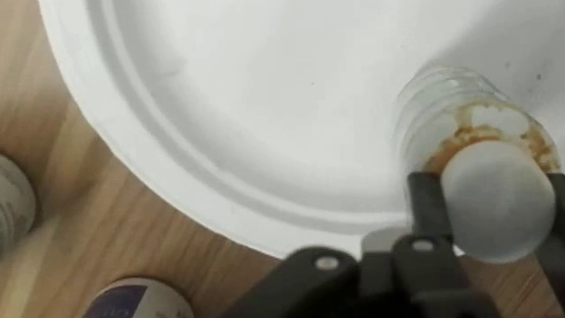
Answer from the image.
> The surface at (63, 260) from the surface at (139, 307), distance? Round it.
4 cm.
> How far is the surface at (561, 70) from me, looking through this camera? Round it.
23 cm.
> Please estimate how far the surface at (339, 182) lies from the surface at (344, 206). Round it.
1 cm.
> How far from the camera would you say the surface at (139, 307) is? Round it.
27 cm.
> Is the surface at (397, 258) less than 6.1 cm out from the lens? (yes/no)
No.
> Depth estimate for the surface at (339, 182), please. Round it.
26 cm.
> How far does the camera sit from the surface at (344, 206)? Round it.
25 cm.
